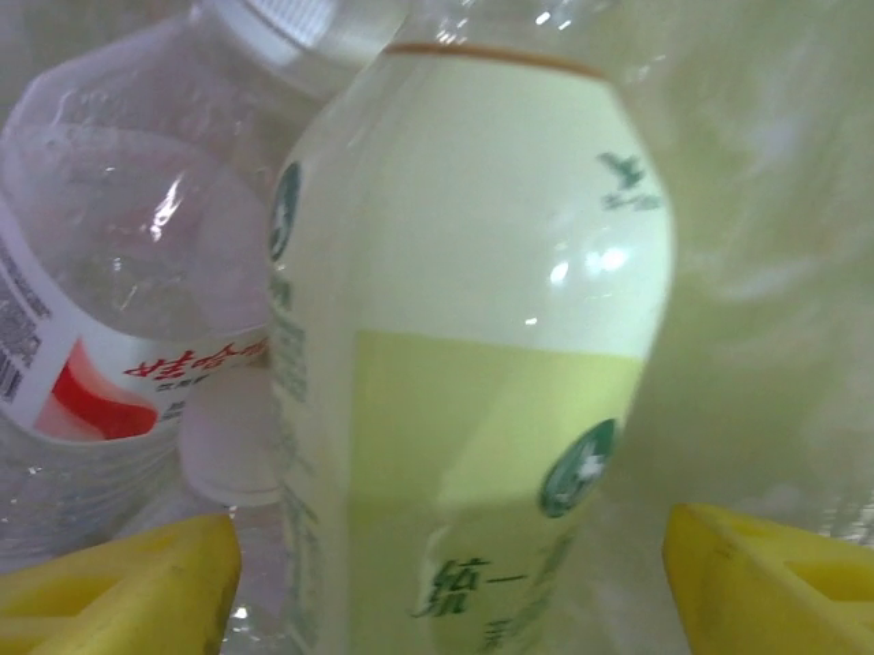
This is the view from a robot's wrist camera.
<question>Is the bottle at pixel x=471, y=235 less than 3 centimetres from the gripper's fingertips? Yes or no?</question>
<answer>No</answer>
